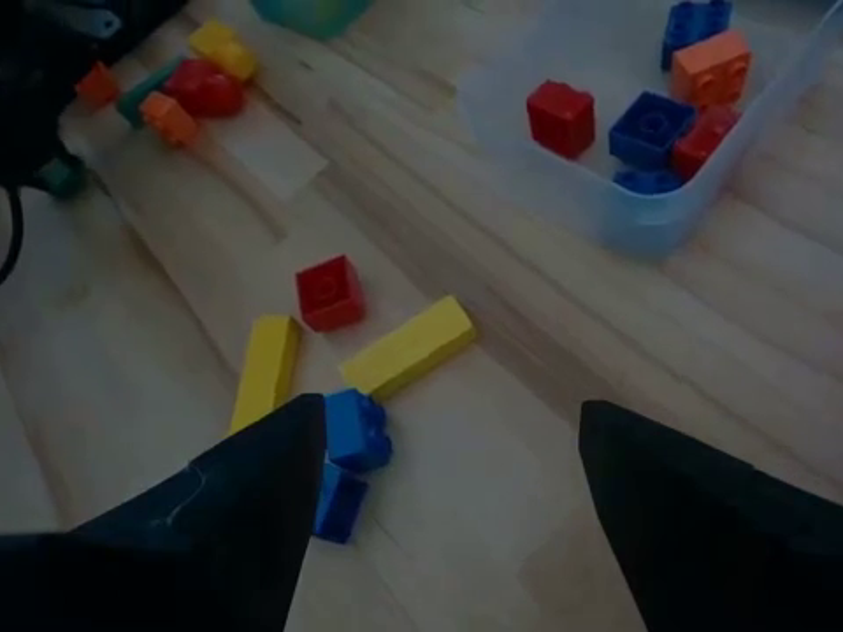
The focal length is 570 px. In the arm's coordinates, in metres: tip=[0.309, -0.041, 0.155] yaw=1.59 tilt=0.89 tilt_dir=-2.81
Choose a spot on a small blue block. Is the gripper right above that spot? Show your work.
Small blue block: pixel (359, 445)
Where the gripper would land: (567, 522)
Offset right in the picture ~ -0.084 m
Offset up in the picture ~ 0.034 m
Picture right, in the arm's axes = (cos(yaw), sin(yaw)) = (cos(1.59), sin(1.59)) = (-0.019, 1.000)
Picture up, in the arm's axes = (-sin(yaw), cos(yaw)) = (-1.000, -0.019)
Move = offset right * picture right + offset up * picture up = -0.084 * (-0.019, 1.000) + 0.034 * (-1.000, -0.019) = (-0.032, -0.085) m
Goal = tip + move = (0.309, -0.041) + (-0.032, -0.085) = (0.277, -0.126) m
Distance to move = sqrt((-0.032)**2 + (-0.085)**2) = 0.091 m
Lined up (within 0.02 m)? 0.091 >= 0.02, so no
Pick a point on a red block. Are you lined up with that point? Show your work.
Red block: pixel (332, 301)
Where the gripper would land: (567, 522)
Offset right in the picture ~ -0.111 m
Offset up in the picture ~ 0.120 m
Picture right, in the arm's axes = (cos(yaw), sin(yaw)) = (cos(1.59), sin(1.59)) = (-0.019, 1.000)
Picture up, in the arm's axes = (-sin(yaw), cos(yaw)) = (-1.000, -0.019)
Move = offset right * picture right + offset up * picture up = -0.111 * (-0.019, 1.000) + 0.120 * (-1.000, -0.019) = (-0.118, -0.113) m
Goal = tip + move = (0.309, -0.041) + (-0.118, -0.113) = (0.191, -0.154) m
Distance to move = sqrt((-0.118)**2 + (-0.113)**2) = 0.163 m
Lined up (within 0.02 m)? 0.163 >= 0.02, so no
